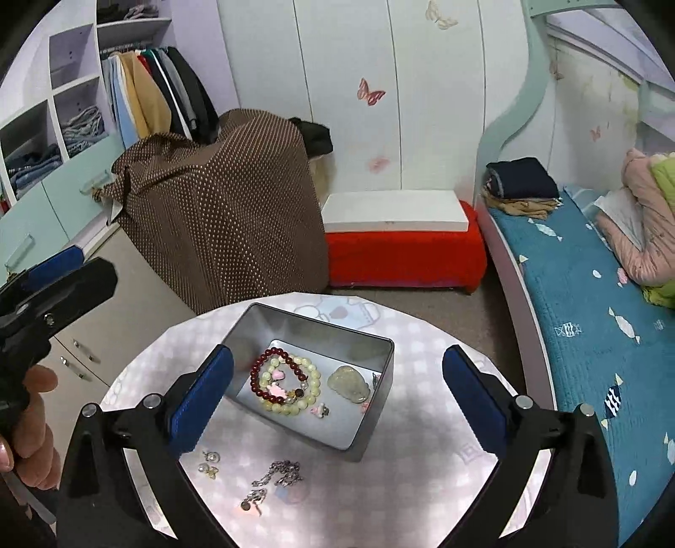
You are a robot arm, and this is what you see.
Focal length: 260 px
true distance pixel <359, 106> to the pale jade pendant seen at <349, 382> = 113.0 centimeters
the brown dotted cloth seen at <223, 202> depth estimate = 53.9 centimeters
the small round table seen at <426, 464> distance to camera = 16.6 centimeters
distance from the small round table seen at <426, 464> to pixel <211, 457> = 20.3 centimeters
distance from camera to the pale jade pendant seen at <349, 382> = 23.1 centimeters
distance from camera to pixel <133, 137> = 61.8 centimeters
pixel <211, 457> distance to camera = 18.9 centimeters
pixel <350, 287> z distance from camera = 129.3 centimeters
